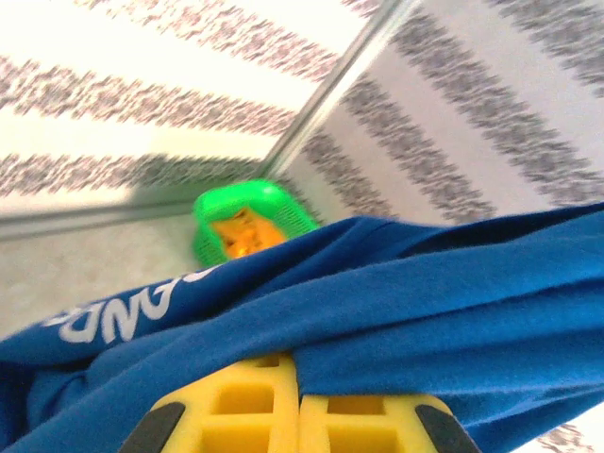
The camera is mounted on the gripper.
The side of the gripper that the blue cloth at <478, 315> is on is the right.
